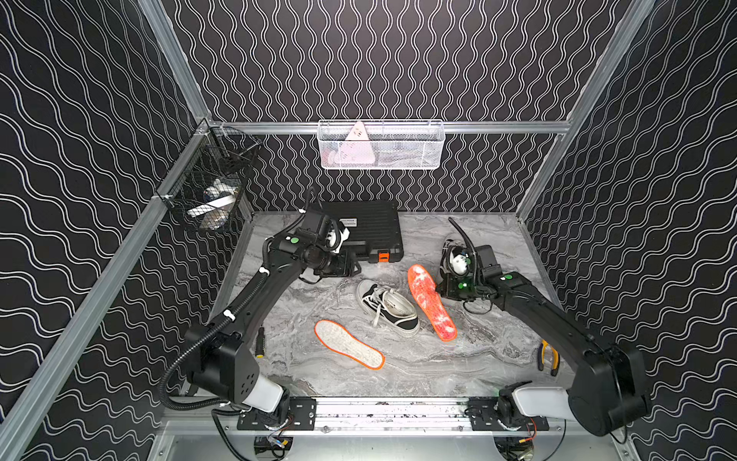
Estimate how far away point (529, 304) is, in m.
0.557
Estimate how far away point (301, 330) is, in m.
0.913
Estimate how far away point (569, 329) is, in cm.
48.3
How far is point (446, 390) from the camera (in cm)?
80.1
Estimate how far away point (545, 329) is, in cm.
59.7
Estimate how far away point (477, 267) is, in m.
0.684
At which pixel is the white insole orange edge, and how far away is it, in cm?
(334, 335), 89.1 cm
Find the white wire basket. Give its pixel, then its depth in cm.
(361, 144), 94.2 cm
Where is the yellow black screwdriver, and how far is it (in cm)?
(260, 334), 88.4 cm
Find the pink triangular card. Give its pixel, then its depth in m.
(363, 153), 0.889 m
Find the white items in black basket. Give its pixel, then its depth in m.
(219, 198), 0.763 m
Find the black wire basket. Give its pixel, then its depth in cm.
(204, 191), 85.4 cm
